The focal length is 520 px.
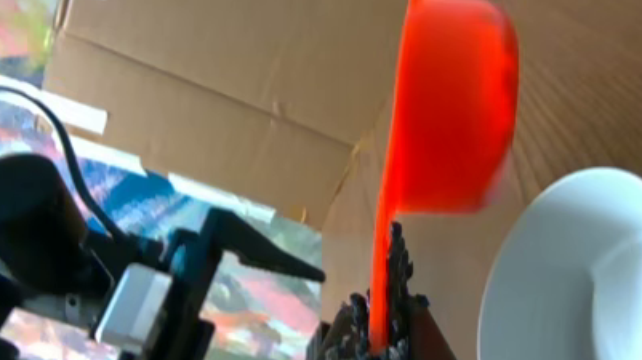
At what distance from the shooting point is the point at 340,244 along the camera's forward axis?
933mm

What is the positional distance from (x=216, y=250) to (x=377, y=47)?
0.69 meters

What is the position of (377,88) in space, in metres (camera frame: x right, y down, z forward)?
(0.111, -0.178, 1.002)

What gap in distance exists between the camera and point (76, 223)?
341 millimetres

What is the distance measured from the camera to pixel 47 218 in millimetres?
321

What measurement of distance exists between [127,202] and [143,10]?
42.7 cm

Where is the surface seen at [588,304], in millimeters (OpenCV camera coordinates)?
(132, 62, 248)

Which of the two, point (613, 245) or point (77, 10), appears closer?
point (613, 245)

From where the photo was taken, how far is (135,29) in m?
0.97

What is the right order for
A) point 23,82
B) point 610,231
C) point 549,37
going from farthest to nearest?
point 23,82 > point 549,37 > point 610,231

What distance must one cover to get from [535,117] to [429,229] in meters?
0.19

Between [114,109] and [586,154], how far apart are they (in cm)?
93.1

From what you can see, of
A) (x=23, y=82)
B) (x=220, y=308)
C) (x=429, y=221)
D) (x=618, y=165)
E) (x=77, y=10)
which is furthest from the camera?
(x=220, y=308)

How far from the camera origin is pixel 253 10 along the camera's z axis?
0.94 metres

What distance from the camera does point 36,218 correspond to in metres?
0.32

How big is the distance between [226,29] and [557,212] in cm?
83.0

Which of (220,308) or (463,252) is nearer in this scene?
(463,252)

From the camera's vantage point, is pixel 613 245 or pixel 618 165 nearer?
pixel 613 245

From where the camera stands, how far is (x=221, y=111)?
41.24 inches

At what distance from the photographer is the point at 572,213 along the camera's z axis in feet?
0.78

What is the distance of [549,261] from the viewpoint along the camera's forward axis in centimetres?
25.4

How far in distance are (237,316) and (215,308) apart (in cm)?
5.7

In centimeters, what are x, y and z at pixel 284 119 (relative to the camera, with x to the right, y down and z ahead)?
(-7.1, -12.2, 104.7)
